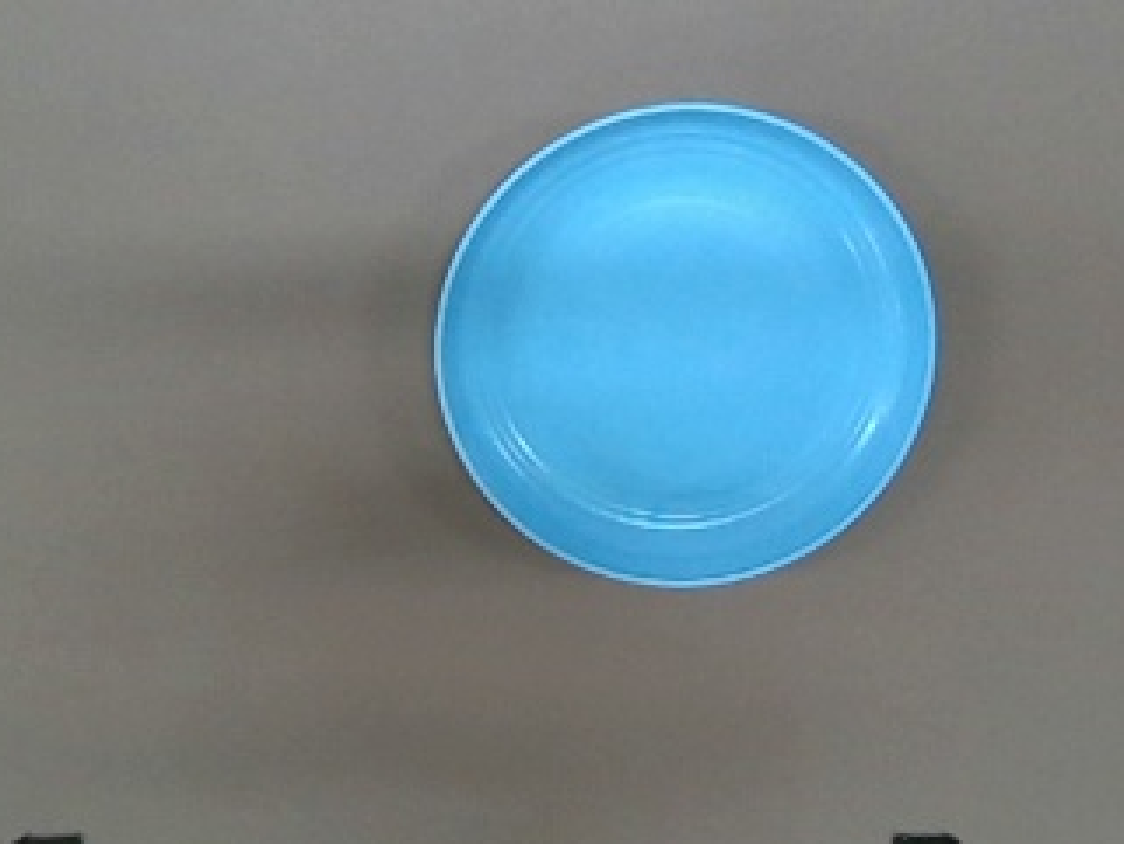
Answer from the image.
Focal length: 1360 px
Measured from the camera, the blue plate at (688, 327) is 21.8 inches away.
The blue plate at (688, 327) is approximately 7.8 inches in width.
